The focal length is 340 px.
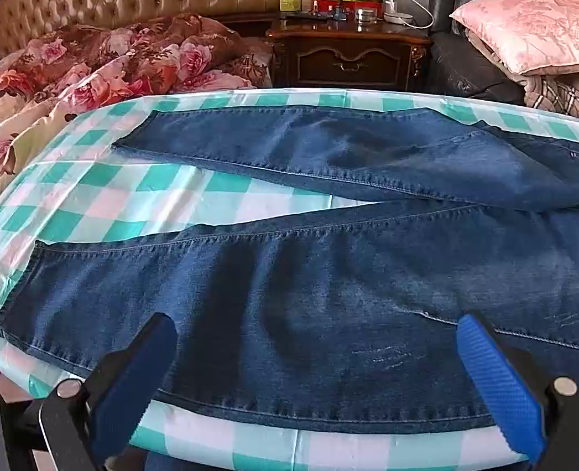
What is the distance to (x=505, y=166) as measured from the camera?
1.208 ft

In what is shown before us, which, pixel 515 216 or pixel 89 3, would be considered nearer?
pixel 515 216

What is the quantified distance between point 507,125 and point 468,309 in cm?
40.5

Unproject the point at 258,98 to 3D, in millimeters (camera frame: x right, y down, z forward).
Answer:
(-61, -252, 600)

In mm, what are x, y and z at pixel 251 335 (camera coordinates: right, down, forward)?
(-33, 85, 284)

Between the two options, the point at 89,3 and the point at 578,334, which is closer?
the point at 578,334

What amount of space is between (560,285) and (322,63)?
1.062 m

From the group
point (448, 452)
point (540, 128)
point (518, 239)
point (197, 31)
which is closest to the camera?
point (448, 452)

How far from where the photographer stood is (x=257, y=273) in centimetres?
33.0

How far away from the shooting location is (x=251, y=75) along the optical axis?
42.08 inches

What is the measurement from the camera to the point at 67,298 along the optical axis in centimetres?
31.7

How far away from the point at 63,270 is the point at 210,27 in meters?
1.150

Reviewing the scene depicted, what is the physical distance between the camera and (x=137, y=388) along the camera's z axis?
8.4cm

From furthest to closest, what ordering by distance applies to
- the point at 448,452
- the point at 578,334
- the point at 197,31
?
the point at 197,31
the point at 578,334
the point at 448,452

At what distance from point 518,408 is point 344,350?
0.696ft

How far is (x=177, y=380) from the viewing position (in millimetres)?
256

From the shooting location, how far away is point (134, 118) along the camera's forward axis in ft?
1.972

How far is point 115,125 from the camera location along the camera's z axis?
0.588 metres

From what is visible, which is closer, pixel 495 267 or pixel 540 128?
pixel 495 267

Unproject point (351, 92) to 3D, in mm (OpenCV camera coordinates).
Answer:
(113, -268, 594)

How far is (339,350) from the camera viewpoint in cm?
26.9

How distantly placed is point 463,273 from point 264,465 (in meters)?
0.251

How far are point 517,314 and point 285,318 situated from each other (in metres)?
0.218
